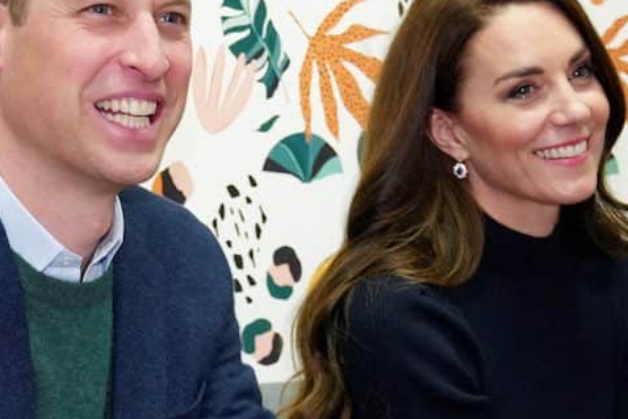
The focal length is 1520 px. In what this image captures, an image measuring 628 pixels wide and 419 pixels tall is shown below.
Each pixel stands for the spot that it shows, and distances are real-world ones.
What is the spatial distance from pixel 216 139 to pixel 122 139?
115cm

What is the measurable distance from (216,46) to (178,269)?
3.50 feet

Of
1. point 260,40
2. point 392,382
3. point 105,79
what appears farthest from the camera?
point 260,40

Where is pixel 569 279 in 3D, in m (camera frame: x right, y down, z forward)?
(0.38, 0.10, 2.24)

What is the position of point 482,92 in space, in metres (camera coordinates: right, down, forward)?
(0.24, -0.17, 2.21)

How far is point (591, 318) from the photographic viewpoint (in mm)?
2226

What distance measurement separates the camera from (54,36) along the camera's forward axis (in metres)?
1.52

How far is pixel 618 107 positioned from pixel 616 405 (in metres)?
0.45

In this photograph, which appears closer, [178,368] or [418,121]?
[178,368]

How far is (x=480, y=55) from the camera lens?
7.27ft

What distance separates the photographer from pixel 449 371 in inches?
78.3

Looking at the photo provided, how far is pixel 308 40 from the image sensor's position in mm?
2784

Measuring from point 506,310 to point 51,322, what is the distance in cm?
83

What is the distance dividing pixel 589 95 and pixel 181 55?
85 cm

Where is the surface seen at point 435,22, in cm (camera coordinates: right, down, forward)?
(18, -27, 224)

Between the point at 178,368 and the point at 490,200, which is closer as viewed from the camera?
the point at 178,368

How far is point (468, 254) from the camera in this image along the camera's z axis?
2144mm

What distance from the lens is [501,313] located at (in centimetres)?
215

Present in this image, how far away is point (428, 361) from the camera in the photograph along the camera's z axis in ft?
6.48

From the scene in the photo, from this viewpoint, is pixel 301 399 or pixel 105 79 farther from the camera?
pixel 301 399

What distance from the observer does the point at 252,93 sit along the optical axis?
2.71 metres

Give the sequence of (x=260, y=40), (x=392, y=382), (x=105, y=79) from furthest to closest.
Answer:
(x=260, y=40)
(x=392, y=382)
(x=105, y=79)

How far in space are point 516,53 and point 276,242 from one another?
72 centimetres
